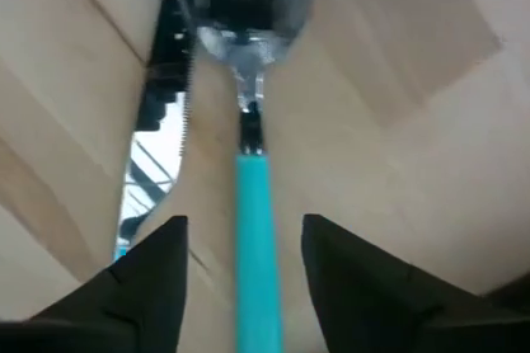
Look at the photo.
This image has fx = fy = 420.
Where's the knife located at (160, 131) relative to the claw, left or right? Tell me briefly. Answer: Confirmed: left.
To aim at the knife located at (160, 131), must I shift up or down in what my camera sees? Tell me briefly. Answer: Needs to go up.
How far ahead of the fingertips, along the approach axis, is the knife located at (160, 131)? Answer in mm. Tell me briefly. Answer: Something like 48 mm.
